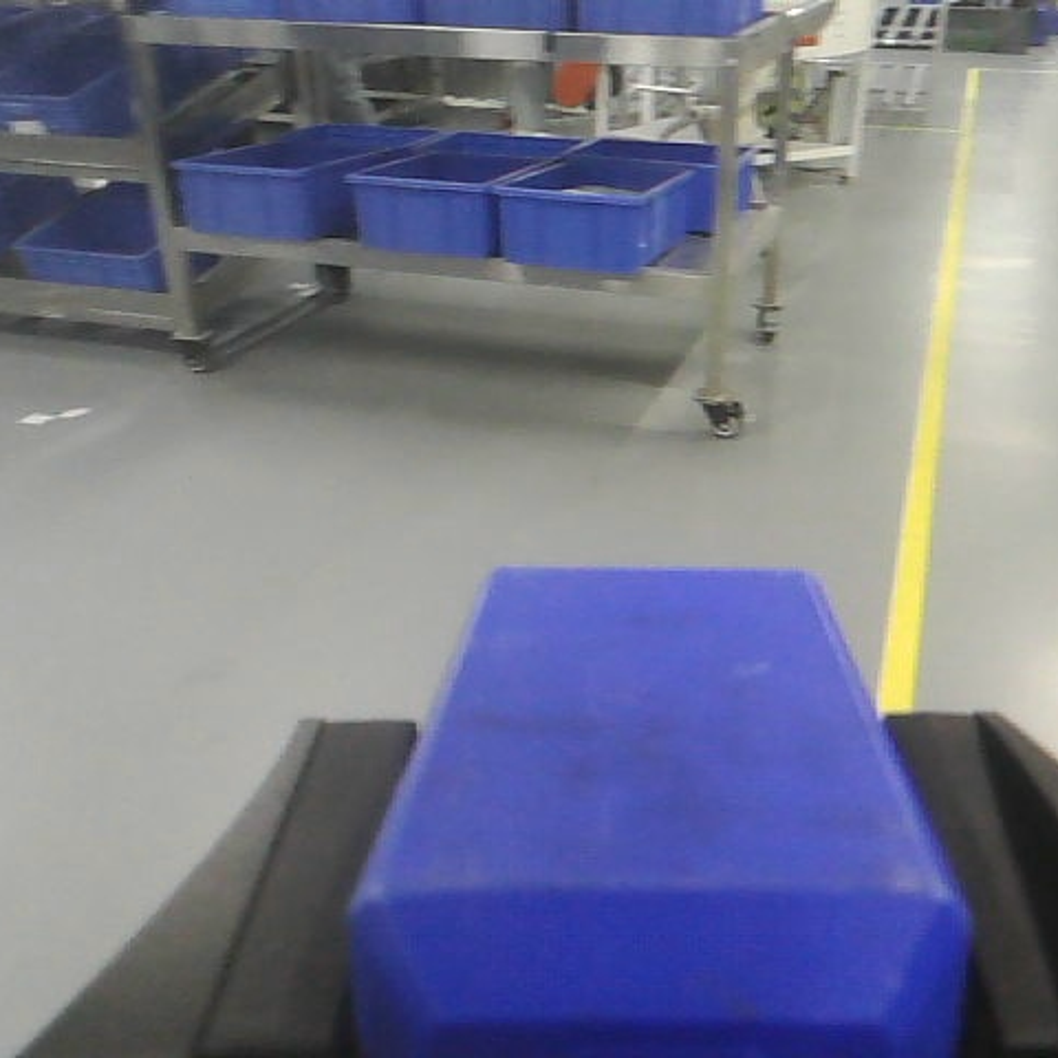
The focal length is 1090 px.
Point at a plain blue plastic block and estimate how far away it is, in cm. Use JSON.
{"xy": [657, 847], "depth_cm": 8.0}
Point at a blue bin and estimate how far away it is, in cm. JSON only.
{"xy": [281, 188], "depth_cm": 254.0}
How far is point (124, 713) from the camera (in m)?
1.677
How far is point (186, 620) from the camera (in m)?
1.899
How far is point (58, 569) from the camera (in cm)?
204.9
